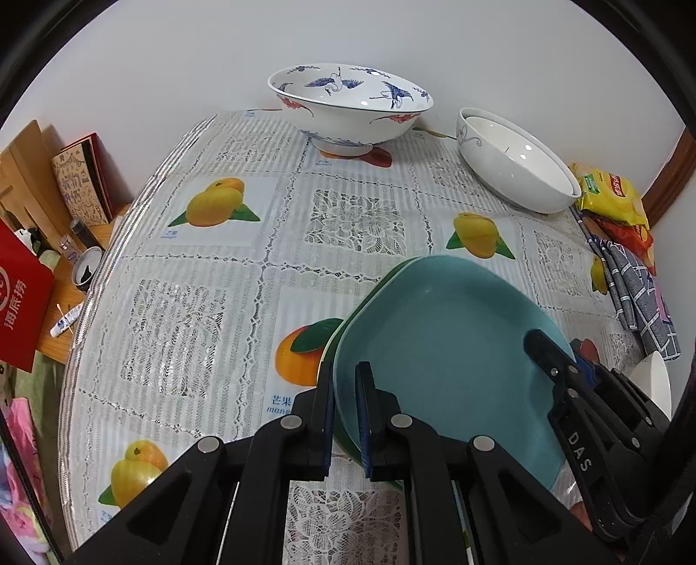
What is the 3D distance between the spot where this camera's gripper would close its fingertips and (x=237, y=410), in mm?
72

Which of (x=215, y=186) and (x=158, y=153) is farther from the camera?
(x=158, y=153)

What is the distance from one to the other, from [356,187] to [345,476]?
0.793 feet

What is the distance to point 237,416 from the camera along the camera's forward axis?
0.142m

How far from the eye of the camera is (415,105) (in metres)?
0.239

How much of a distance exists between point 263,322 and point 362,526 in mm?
147

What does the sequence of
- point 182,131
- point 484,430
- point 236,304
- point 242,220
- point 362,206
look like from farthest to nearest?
point 182,131 > point 362,206 > point 242,220 > point 236,304 > point 484,430

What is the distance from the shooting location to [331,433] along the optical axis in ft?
0.253

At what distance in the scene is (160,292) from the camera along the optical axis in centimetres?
16.9

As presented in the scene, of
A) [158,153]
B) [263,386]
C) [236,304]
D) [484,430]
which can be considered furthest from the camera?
[158,153]

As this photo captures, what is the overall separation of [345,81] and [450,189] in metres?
0.207

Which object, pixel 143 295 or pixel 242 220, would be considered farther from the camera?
pixel 242 220

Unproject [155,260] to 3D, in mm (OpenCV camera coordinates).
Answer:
(-157, -35, 181)

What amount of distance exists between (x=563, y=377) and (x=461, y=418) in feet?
0.223

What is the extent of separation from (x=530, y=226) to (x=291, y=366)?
302mm

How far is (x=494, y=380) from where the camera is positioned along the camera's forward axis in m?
0.127

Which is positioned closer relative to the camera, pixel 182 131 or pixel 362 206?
pixel 362 206

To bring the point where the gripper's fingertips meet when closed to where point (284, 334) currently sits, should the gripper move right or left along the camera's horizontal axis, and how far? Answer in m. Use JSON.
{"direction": "left", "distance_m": 0.038}

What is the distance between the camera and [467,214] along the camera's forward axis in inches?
9.61

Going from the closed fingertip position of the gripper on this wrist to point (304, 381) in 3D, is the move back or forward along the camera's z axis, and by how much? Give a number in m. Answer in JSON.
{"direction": "forward", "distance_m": 0.027}

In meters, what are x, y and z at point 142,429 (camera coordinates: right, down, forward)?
(-0.133, 0.084, 0.125)

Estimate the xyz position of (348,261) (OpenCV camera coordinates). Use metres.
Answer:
(0.003, -0.030, 0.199)

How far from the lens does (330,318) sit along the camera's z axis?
17.7 centimetres

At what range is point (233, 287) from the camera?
7.06 inches

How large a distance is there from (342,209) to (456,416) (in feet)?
0.608

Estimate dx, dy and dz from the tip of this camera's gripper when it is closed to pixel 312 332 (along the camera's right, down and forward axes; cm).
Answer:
(-2.0, -1.5, 4.1)

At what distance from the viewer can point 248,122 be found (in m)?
0.293
